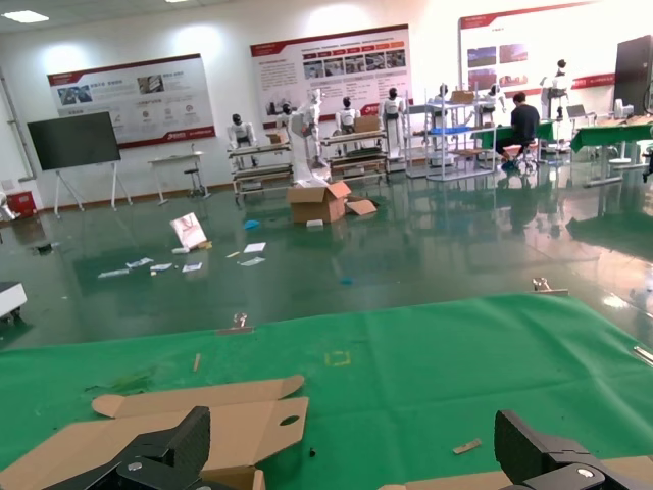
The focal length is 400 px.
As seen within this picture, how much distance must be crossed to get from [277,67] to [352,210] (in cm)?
313.1

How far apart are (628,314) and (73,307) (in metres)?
3.700

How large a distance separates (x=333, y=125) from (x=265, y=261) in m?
3.897

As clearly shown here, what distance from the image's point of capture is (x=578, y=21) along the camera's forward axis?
6136mm

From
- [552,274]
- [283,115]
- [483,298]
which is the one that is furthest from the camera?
[283,115]

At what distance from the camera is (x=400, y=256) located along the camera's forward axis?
340.6cm

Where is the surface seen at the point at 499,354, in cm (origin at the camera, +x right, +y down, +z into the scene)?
(25.1, 15.8, 58.5)

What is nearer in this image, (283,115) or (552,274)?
(552,274)

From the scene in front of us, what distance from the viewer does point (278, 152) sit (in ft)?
21.763

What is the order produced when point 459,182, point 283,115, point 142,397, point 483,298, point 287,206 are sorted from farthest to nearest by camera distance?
point 283,115, point 459,182, point 287,206, point 483,298, point 142,397

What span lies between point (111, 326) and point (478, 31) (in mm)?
6416

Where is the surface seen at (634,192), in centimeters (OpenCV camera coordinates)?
(357.5, -64.6, 462.6)

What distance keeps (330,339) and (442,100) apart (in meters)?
6.084

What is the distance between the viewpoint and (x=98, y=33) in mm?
5998

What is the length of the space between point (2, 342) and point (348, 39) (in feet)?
19.784

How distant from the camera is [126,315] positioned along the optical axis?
2.786m

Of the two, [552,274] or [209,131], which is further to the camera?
[209,131]

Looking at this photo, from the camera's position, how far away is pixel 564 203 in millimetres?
4593

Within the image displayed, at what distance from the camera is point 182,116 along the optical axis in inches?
254.69

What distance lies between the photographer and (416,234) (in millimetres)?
3946

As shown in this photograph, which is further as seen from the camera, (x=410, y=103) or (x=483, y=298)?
(x=410, y=103)

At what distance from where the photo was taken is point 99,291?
3253 mm

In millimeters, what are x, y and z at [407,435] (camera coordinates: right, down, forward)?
(91, 217, 459)
